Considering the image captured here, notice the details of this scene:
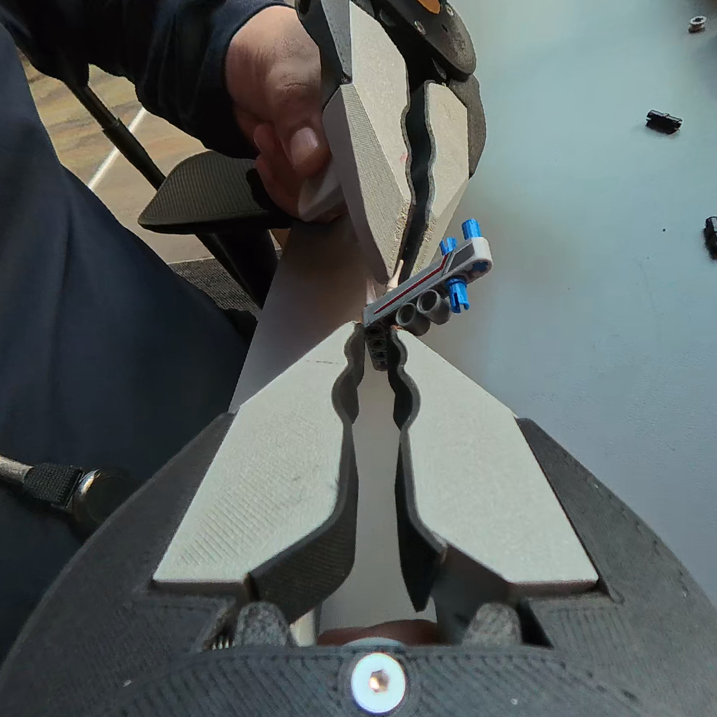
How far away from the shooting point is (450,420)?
0.307ft

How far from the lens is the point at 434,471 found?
3.19 inches

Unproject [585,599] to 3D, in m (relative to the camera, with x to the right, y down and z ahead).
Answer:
(0.032, 0.034, 0.060)

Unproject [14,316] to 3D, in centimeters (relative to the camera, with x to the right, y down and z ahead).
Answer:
(-15.9, -1.9, 21.8)

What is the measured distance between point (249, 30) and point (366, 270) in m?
0.121

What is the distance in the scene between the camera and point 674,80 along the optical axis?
23.4 centimetres

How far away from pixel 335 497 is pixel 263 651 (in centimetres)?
2.7

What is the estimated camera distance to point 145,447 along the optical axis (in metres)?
0.245

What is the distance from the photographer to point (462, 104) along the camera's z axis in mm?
194

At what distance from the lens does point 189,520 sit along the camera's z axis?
7.3 centimetres

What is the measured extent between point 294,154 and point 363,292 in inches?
2.87

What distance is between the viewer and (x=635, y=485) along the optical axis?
0.469 ft

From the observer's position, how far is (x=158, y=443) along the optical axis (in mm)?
250

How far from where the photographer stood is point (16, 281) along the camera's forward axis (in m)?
0.223

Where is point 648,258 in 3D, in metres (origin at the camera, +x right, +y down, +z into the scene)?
(0.122, -0.041, 0.185)

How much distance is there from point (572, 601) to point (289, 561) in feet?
0.132
